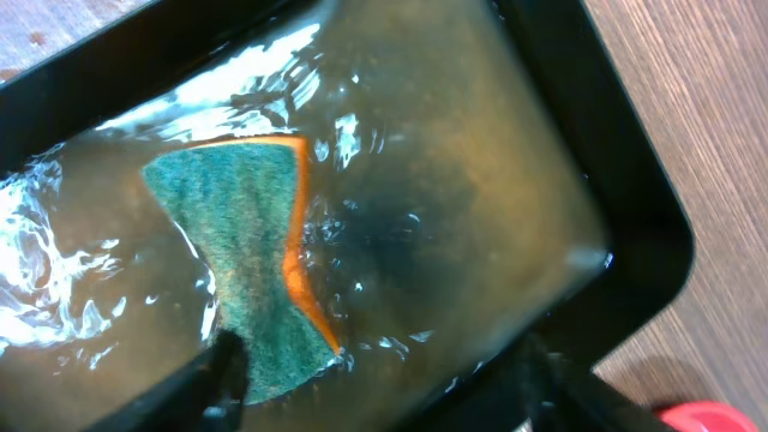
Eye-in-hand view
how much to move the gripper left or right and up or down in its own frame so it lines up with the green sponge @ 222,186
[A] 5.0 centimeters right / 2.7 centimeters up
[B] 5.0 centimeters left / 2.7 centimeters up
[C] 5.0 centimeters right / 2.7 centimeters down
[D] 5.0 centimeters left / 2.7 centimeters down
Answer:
[B]
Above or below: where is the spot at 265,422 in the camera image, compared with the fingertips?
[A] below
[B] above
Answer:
[A]
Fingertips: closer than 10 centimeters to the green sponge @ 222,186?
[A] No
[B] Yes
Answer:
[B]
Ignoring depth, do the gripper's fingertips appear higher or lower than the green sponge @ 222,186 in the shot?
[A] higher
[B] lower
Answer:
[B]
